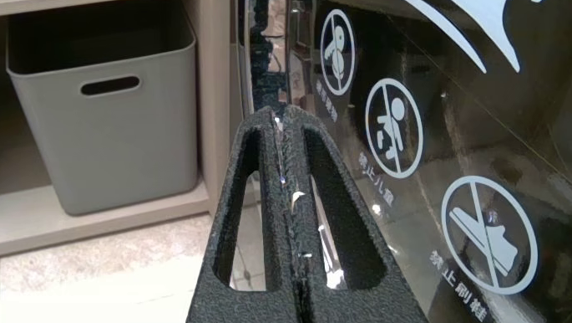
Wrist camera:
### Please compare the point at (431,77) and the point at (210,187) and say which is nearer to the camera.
the point at (431,77)

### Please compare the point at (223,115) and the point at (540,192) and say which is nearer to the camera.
the point at (540,192)

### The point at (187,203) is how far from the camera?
35.5 in

